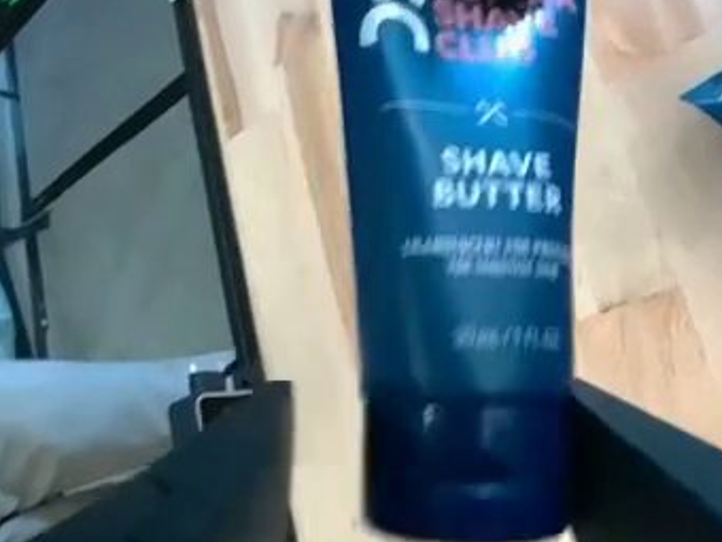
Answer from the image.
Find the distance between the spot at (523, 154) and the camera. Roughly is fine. Approx. 9 centimetres
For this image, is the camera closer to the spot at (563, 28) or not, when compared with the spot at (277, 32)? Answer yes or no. Yes
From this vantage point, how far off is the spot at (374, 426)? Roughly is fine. Approx. 9 centimetres
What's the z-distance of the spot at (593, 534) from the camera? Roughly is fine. Approx. 9 centimetres
